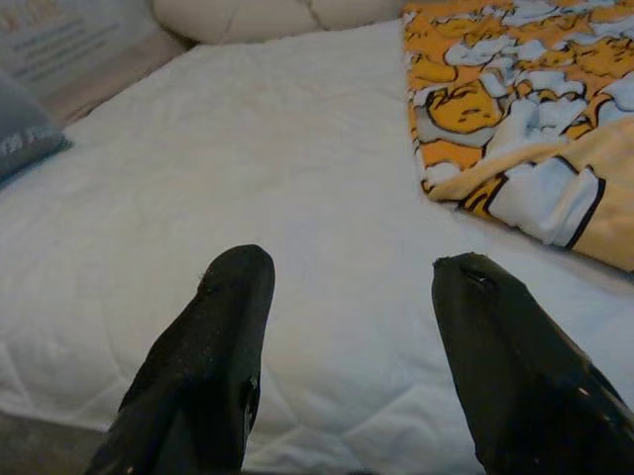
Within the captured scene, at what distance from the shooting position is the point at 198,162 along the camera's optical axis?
2.147 feet

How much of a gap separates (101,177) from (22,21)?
518 millimetres

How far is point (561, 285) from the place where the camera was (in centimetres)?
35.6

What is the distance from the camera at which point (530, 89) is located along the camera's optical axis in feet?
2.029

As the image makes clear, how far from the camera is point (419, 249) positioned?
419 millimetres

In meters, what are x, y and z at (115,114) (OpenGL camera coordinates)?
(-0.479, 0.280, -0.907)

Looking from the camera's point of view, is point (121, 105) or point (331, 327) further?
point (121, 105)

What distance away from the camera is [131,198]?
594mm

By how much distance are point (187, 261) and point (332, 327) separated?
0.654 feet

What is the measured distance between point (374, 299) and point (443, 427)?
12.2 cm

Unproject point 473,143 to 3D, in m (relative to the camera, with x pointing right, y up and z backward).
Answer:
(0.199, 0.126, -0.543)

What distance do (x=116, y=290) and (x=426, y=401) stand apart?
0.349 metres

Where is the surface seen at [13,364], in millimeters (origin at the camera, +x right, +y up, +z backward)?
(-335, -137, -425)

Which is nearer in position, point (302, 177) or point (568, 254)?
point (568, 254)

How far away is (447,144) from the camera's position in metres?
0.555

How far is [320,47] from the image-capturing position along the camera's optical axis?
1.059m

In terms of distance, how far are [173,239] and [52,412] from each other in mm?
219

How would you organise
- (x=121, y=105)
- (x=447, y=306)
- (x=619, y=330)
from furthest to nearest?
(x=121, y=105)
(x=619, y=330)
(x=447, y=306)

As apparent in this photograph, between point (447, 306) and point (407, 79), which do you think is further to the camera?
point (407, 79)

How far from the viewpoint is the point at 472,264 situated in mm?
87

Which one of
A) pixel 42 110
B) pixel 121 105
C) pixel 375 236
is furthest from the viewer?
pixel 121 105

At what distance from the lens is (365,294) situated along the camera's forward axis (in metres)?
0.390

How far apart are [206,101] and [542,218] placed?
29.05 inches
